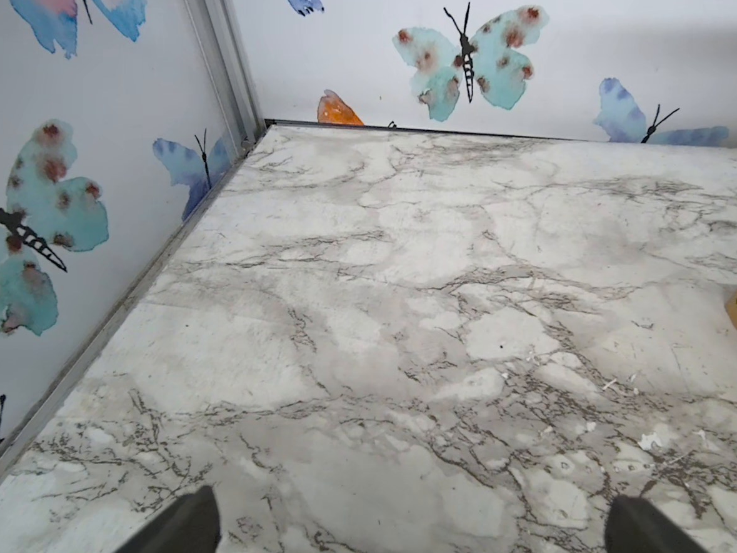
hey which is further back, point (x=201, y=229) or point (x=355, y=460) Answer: point (x=201, y=229)
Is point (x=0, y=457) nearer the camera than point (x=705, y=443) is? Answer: no
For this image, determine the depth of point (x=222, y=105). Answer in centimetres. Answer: 50.9 cm
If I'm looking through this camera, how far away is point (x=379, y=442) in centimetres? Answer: 22.8 cm
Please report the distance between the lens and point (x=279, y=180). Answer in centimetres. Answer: 41.6 cm
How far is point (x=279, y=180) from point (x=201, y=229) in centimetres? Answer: 8.6 cm
